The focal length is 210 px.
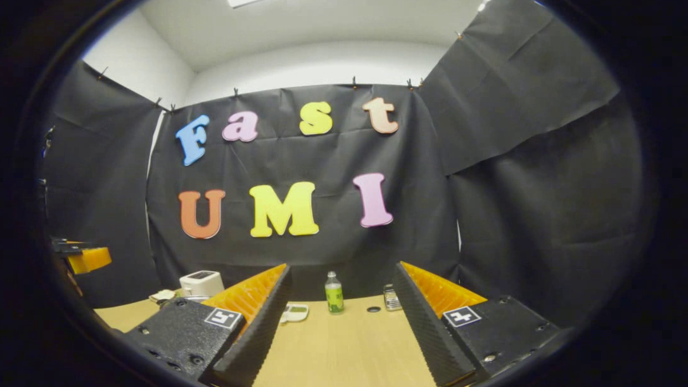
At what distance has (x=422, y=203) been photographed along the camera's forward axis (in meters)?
1.01

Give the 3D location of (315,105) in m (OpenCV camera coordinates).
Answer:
(-0.176, -0.632, 1.171)

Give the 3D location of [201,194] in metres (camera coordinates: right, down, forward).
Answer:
(-0.777, 0.010, 0.913)

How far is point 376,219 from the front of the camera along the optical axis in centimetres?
98.8

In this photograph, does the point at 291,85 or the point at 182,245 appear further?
the point at 291,85

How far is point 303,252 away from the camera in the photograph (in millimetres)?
946

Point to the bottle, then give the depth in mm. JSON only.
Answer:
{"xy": [332, 293], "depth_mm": 644}

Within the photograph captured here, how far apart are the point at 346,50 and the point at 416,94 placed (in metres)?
1.33

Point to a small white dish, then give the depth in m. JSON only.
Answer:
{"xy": [294, 313], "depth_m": 0.641}

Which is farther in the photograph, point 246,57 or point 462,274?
point 246,57

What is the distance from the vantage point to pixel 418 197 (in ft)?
3.36

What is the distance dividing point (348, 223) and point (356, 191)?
0.627 feet

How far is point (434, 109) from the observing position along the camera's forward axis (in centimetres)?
105.2

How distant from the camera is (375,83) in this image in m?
1.25

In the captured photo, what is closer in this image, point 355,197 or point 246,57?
point 355,197

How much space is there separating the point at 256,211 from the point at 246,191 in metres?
0.14

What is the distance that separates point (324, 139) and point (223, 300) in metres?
1.12

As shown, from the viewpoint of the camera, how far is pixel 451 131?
93.3 centimetres

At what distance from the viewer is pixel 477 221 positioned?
0.80 meters
